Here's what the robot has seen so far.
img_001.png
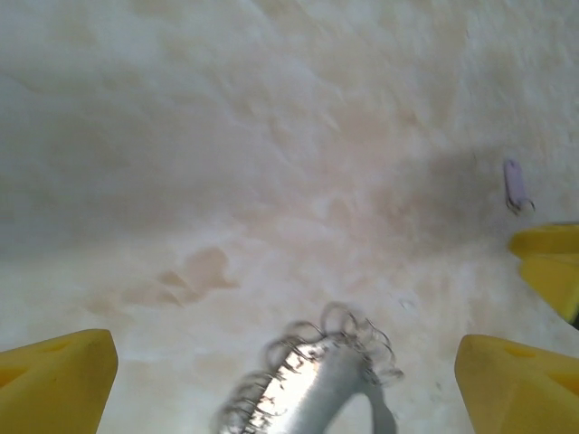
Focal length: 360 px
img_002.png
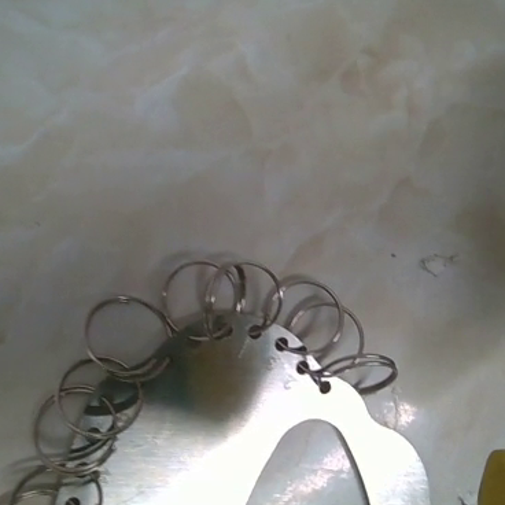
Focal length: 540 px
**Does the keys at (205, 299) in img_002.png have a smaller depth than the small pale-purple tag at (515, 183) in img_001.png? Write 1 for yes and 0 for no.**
1

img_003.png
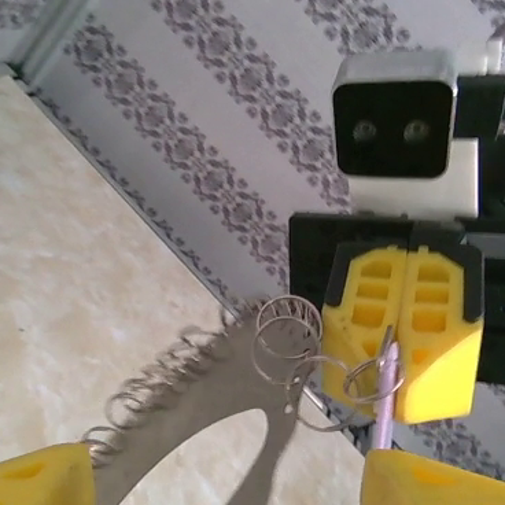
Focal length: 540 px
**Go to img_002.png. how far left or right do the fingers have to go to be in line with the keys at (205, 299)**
0.3 inches left.

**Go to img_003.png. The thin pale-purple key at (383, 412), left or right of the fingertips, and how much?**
1.8 inches right.

